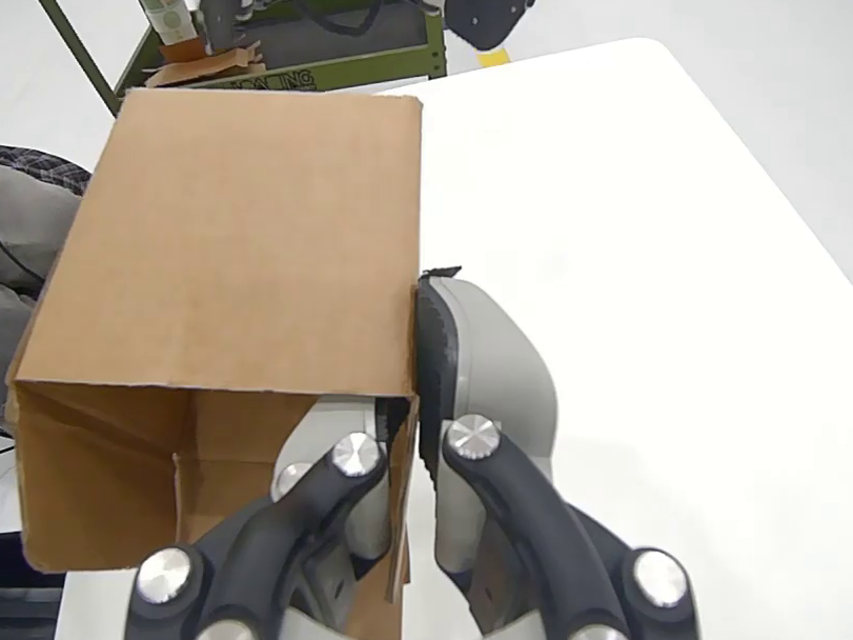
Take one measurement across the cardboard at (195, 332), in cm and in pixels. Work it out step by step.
Actual span ~ 7.8 cm
Edge pixels: (30, 327), (413, 339)
Span in pixels = sqrt((413 - 30)**2 + (339 - 327)**2) = 383 px
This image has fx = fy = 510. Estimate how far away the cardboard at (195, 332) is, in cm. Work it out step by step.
Depth = focal length * actual span / span in pixels = 510 * 7.8 / 383 = 10.4 cm
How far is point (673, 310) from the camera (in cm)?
37.5
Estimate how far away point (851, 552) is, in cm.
26.9
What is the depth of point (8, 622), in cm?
60.6
